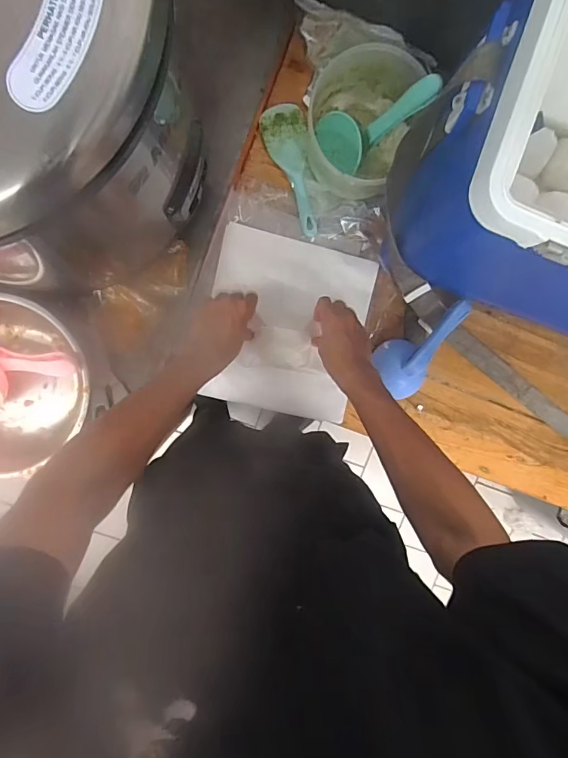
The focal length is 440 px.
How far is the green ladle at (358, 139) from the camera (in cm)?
61.6
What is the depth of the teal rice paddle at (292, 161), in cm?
68.0
